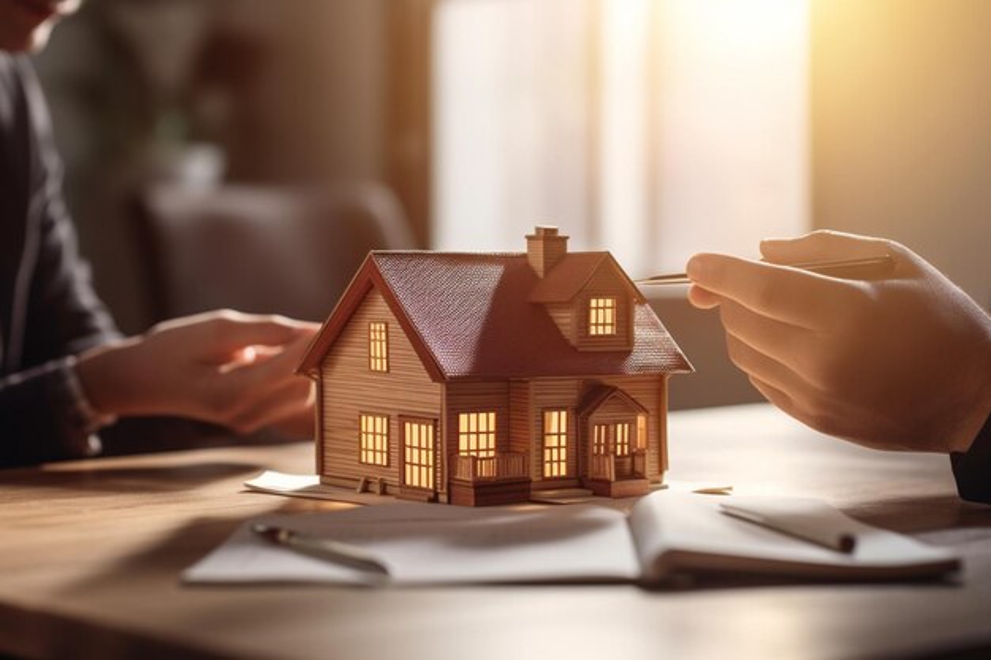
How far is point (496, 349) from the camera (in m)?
1.05
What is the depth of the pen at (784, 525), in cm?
83.8
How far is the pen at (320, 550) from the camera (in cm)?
79.7
